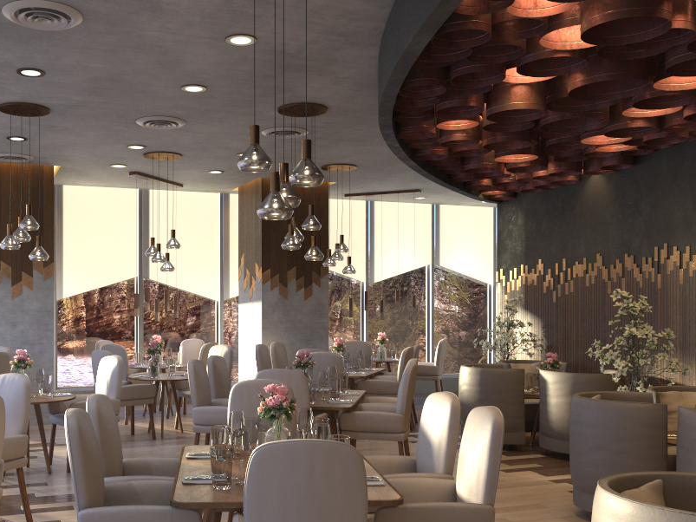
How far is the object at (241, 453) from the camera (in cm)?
339.9
